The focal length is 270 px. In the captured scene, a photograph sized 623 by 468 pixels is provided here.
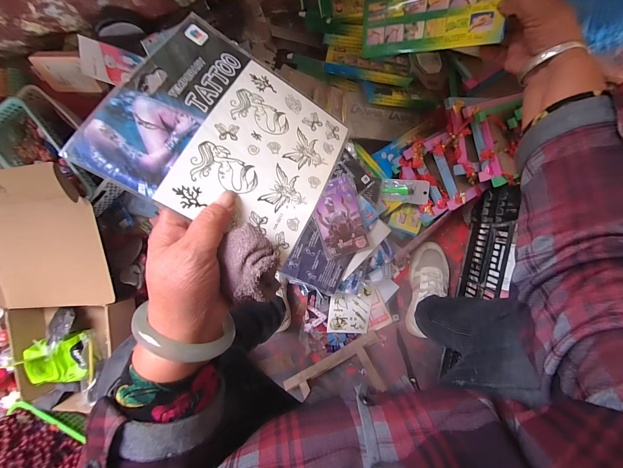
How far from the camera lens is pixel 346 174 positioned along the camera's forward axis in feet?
1.951

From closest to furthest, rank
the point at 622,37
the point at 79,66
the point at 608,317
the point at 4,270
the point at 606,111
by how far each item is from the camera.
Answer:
1. the point at 608,317
2. the point at 606,111
3. the point at 622,37
4. the point at 79,66
5. the point at 4,270

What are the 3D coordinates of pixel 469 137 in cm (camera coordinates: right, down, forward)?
(32.7, -19.9, 56.5)

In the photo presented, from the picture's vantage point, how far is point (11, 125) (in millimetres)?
632

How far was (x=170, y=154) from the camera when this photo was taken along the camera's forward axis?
205 millimetres

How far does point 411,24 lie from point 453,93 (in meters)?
0.355

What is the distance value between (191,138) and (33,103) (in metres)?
0.721

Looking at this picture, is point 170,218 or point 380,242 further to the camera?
point 380,242

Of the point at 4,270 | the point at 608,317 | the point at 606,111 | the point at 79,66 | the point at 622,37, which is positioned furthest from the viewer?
the point at 4,270

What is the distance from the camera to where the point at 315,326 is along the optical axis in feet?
2.296

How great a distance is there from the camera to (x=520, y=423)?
21.3 centimetres

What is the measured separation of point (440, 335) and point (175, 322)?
1.660ft

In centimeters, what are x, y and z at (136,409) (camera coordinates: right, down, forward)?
(-12.8, 12.8, 20.0)

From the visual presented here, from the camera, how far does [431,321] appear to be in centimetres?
56.7

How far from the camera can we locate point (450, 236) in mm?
697

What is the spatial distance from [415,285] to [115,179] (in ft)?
2.105

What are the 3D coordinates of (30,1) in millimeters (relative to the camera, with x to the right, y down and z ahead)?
(-542, -449, 527)

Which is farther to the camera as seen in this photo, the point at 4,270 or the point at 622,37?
the point at 4,270

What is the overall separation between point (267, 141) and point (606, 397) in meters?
0.291

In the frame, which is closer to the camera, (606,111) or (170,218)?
(170,218)

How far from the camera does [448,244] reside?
2.301 ft

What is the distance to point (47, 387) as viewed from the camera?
759mm

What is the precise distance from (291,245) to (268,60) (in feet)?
1.822
